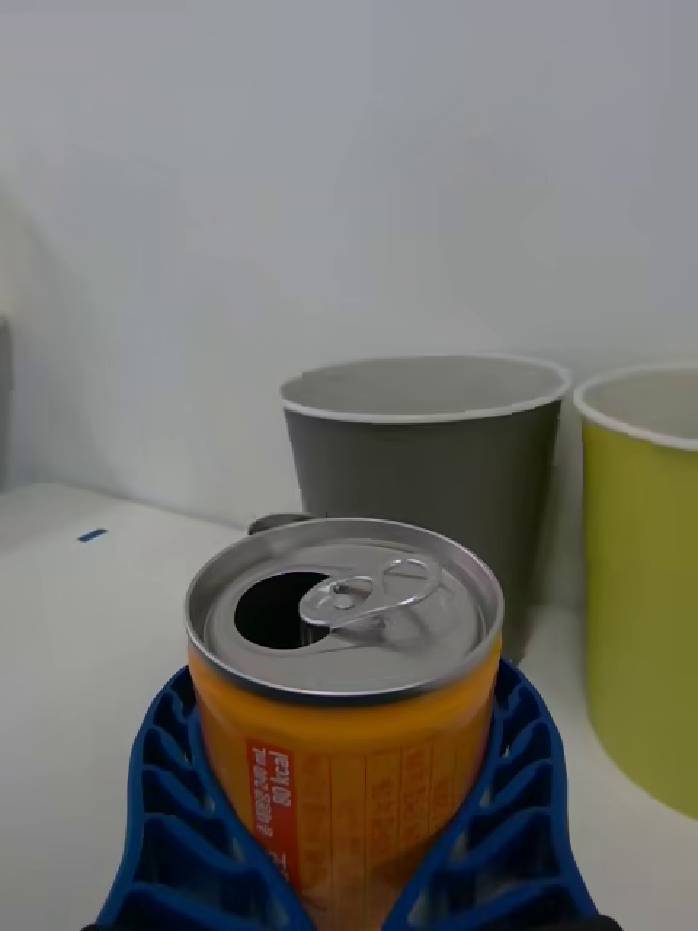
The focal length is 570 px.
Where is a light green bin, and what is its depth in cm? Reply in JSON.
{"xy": [647, 582], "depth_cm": 29.3}
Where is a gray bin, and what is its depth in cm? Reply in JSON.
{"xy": [423, 466], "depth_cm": 32.7}
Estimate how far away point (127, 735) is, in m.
0.41
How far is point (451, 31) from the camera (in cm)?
42.0
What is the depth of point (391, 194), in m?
0.47
